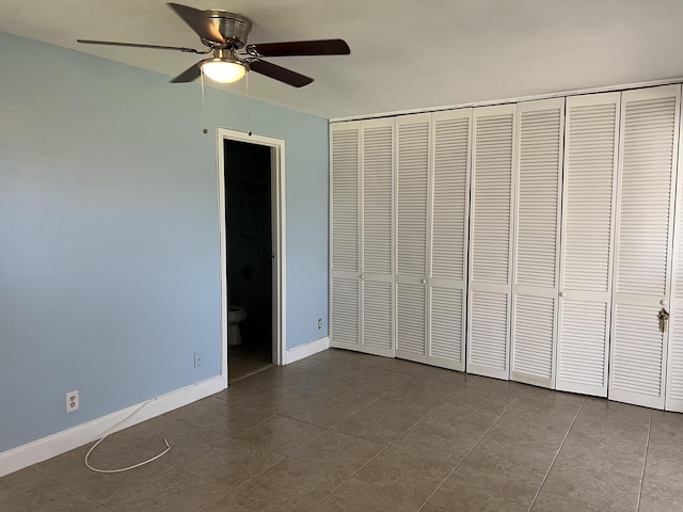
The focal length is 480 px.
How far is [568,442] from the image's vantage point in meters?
3.01

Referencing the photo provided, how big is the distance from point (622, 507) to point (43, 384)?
10.3 feet

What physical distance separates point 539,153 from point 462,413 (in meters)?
2.14

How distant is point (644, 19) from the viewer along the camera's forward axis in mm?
2311

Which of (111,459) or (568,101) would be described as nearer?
(111,459)

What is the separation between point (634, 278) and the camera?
11.7ft

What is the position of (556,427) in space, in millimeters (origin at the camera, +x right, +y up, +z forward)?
(1459, -1162, 3232)

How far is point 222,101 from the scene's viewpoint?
373 centimetres

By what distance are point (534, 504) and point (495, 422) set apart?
95 cm

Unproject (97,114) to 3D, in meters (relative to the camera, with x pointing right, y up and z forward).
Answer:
(-1.51, 0.87, 2.95)

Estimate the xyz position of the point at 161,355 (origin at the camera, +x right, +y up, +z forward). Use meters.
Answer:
(-1.28, -0.71, 3.38)

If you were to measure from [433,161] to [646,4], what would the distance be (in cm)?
229

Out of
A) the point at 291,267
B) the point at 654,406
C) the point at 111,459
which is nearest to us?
the point at 111,459

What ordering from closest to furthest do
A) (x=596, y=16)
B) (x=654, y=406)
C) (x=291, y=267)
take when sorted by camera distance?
(x=596, y=16) < (x=654, y=406) < (x=291, y=267)

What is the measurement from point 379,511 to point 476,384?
6.59 feet

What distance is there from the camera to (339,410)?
3496 mm

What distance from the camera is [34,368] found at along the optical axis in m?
2.69

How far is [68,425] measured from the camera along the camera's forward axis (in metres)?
2.86

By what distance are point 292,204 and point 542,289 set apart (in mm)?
2337

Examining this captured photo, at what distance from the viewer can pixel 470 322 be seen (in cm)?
427

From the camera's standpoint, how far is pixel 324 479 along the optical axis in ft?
8.44

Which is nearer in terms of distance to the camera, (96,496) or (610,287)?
(96,496)

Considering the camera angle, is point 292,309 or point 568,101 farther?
point 292,309
